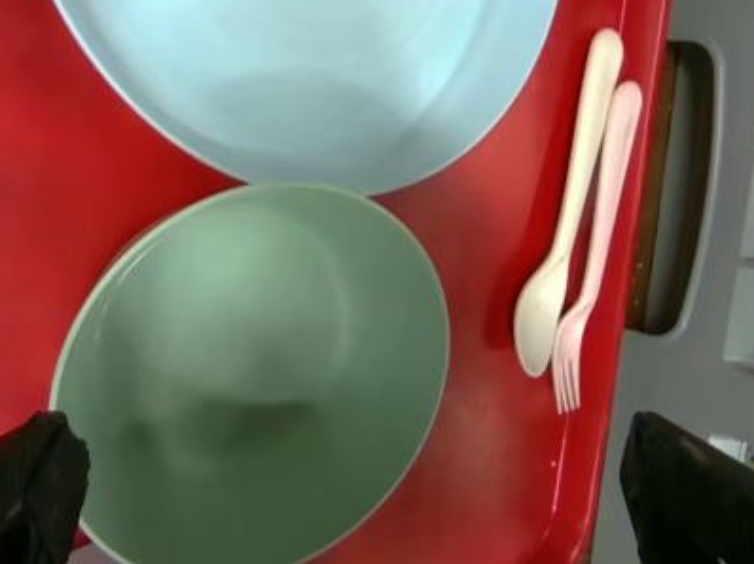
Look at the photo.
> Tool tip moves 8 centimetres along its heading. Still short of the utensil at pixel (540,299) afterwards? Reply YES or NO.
YES
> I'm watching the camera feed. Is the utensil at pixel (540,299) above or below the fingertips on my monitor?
above
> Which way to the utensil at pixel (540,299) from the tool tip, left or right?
right
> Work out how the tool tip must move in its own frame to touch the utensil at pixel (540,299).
right by 8.2 centimetres, then down by 7.7 centimetres, then forward by 16.0 centimetres
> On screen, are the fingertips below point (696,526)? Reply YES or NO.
NO
